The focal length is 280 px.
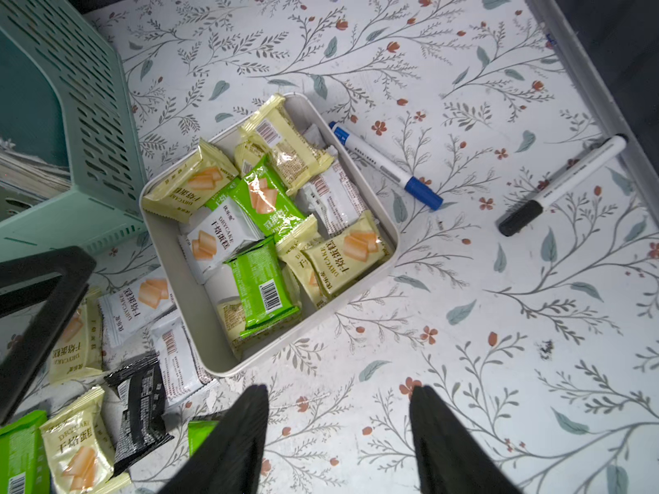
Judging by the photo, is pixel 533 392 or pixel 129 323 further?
pixel 129 323

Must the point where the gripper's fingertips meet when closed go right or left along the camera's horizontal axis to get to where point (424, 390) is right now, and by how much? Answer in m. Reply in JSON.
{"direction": "right", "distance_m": 0.025}

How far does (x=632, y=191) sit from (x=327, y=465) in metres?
0.367

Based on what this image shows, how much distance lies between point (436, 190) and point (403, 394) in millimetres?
186

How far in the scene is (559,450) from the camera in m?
0.215

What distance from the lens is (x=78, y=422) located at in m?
0.263

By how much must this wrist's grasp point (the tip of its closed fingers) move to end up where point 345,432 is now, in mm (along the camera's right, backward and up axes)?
(9, -148, -102)

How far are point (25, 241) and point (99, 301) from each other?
0.076 metres

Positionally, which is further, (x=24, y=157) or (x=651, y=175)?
(x=651, y=175)

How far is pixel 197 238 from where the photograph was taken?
28.6 cm

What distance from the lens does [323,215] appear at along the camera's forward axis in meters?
0.268

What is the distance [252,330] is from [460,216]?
0.724 ft

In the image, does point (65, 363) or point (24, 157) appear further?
point (65, 363)

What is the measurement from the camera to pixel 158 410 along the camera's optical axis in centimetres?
26.8

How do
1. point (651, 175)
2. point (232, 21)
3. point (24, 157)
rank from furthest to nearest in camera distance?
point (232, 21)
point (651, 175)
point (24, 157)

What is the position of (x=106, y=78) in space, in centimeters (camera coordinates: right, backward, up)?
(-27.2, -34.8, 19.3)

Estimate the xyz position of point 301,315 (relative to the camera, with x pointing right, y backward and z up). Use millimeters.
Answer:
(-26, -259, -59)

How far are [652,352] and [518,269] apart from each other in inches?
4.51

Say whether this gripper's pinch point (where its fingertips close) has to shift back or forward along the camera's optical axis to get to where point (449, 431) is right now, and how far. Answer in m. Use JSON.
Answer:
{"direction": "back", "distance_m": 0.027}

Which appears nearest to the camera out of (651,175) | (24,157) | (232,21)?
(24,157)

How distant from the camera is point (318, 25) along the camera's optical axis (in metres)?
0.356

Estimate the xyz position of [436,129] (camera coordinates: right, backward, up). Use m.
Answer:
(0.118, -0.296, 0.120)

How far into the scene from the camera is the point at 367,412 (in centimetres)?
24.5

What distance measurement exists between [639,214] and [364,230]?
25.8 centimetres

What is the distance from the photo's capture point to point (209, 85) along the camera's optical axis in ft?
1.184

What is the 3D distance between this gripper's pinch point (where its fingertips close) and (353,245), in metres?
0.156

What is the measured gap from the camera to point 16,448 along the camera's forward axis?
0.272 meters
